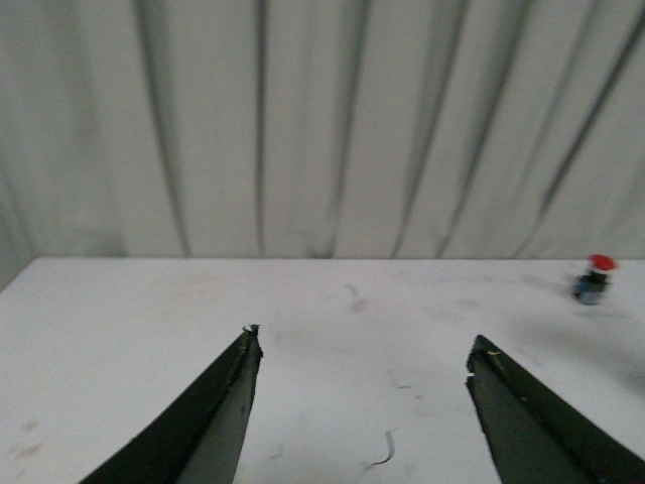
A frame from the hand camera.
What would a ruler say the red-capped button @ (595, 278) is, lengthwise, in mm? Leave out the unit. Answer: 80
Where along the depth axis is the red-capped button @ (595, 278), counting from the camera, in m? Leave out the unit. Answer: 0.618
